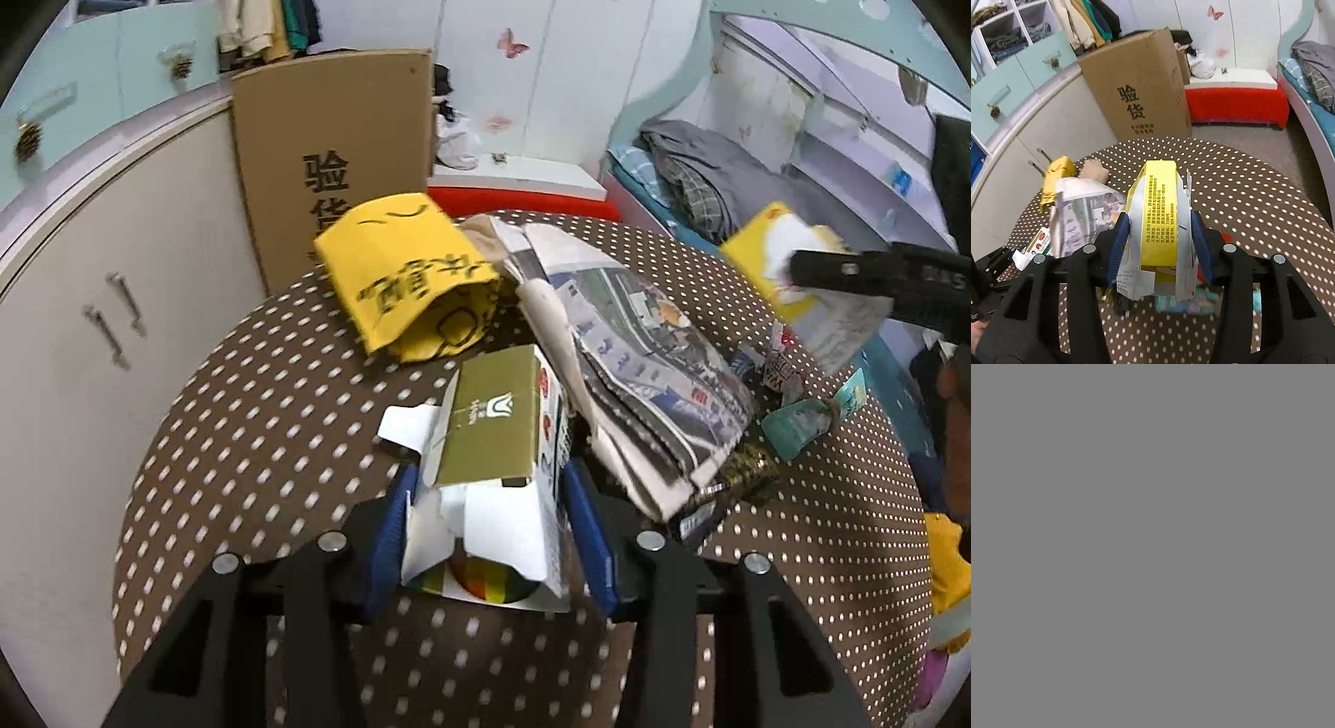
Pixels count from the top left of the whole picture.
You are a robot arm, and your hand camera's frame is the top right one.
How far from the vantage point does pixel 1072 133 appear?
0.81 meters

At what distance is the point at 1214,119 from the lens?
119.2cm

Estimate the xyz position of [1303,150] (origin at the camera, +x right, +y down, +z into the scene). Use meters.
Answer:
(1.120, -0.218, 0.898)

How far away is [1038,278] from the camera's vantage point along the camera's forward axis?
0.171ft

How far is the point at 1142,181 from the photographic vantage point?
11.4 centimetres

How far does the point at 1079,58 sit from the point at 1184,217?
1166 millimetres

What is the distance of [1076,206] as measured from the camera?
0.20 m

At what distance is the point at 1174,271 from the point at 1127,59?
0.84 meters

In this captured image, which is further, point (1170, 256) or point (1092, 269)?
point (1170, 256)

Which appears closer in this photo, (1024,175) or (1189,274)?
(1189,274)

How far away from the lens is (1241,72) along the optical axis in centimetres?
100.7

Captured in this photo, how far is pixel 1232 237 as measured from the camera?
167 millimetres

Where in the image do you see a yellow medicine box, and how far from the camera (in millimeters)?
(1159, 213), 101 millimeters

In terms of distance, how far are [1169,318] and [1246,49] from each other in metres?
1.57

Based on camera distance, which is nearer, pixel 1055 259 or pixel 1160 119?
pixel 1055 259

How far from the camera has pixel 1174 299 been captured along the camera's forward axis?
137 millimetres

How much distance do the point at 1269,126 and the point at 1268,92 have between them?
0.35m

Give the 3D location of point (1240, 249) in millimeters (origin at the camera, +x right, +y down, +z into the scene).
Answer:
(43, 35, 74)
